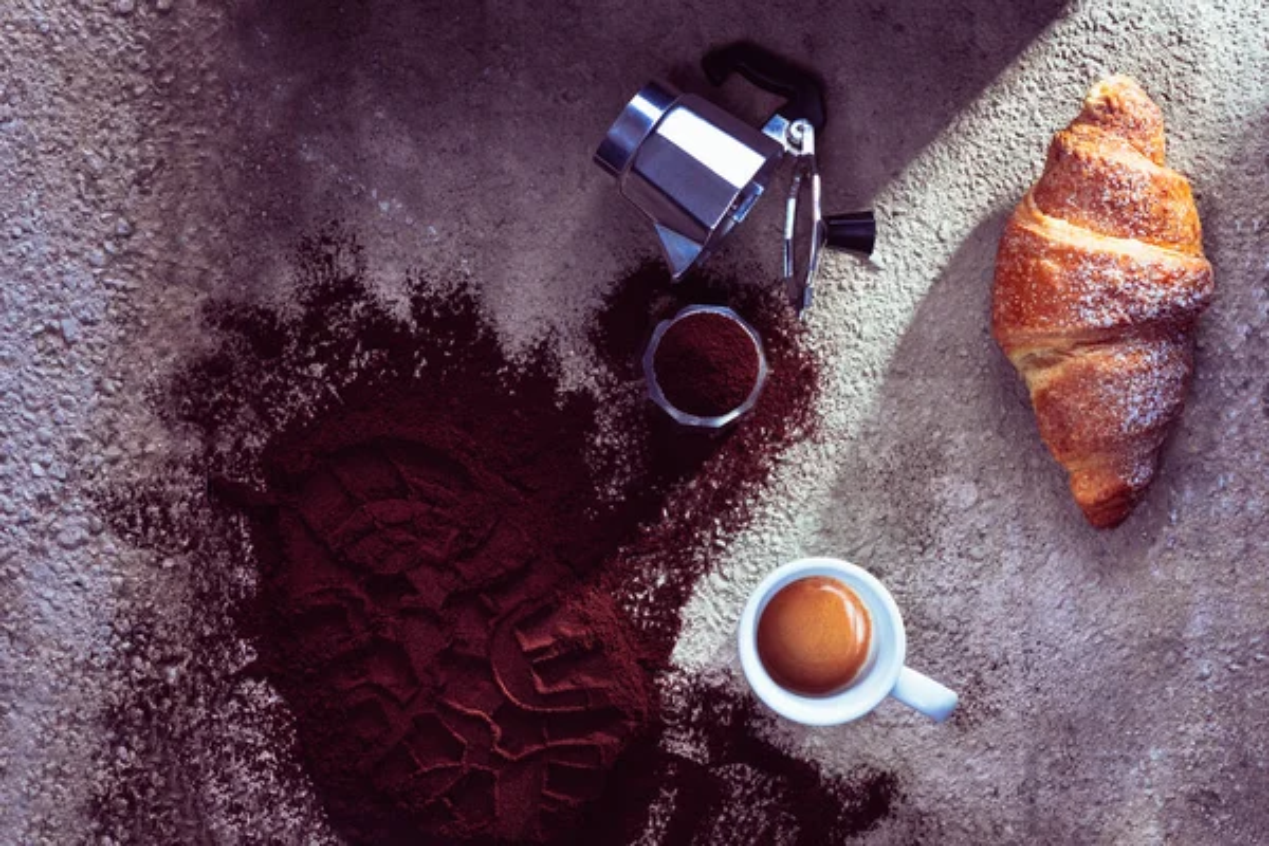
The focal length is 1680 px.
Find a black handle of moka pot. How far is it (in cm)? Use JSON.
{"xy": [770, 79], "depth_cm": 61.8}
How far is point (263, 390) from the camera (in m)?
0.617
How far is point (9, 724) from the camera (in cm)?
61.7
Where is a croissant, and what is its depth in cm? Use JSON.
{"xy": [1102, 297], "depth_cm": 58.2}
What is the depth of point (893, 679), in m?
0.586
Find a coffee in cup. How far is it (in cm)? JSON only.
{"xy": [830, 646], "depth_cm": 59.1}
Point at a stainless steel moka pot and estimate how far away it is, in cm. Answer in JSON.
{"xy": [726, 163], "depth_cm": 58.8}
